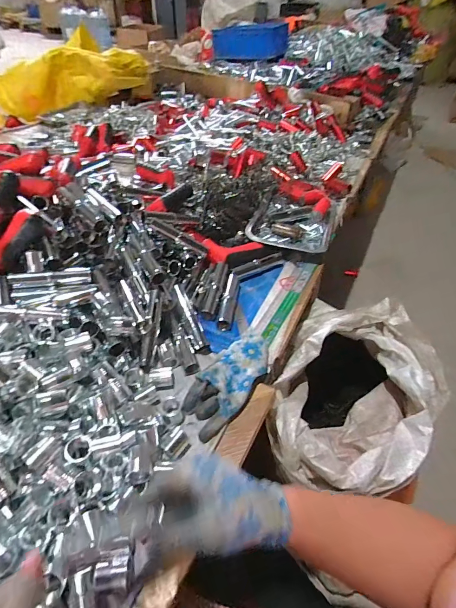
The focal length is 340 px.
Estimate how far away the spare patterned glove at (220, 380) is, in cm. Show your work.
Opposite edges: (185, 414), (263, 339)
Real span ≈ 16.8 cm
Span in the image = √((263 − 185)² + (414 − 339)²) = 108 px
Distance from the camera = focal length × real span ÷ span in the image = 340 × 16.8 ÷ 108 = 52.9 cm
